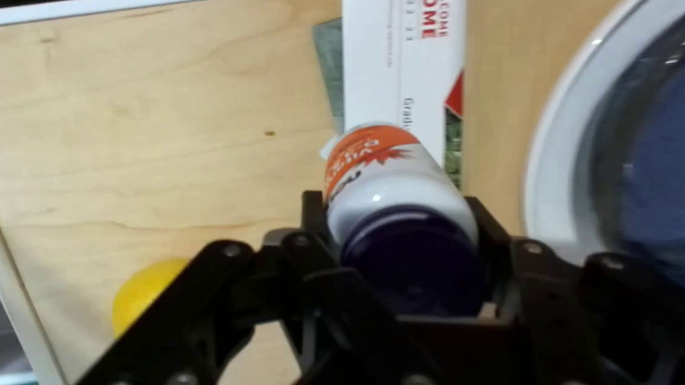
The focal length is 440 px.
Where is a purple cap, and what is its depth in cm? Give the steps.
Position in the image: (410, 250)
Opposite edges: (341, 256), (481, 264)
Span in the image = √((481 − 341)² + (264 − 256)²) = 140 px
True span ≈ 4.1 cm
Distance = focal length × true span ÷ span in the image = 440 × 4.1 ÷ 140 = 12.9 cm
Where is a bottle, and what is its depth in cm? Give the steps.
Position in the image: (402, 223)
Opposite edges: (332, 233), (470, 212)
Span in the image = √((470 − 332)² + (233 − 212)²) = 140 px
True span ≈ 4.5 cm
Distance = focal length × true span ÷ span in the image = 440 × 4.5 ÷ 140 = 14.1 cm
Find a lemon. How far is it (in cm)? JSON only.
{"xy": [146, 284], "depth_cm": 30.0}
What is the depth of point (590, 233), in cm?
28.1
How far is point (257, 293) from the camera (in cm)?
11.5
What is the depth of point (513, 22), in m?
0.244
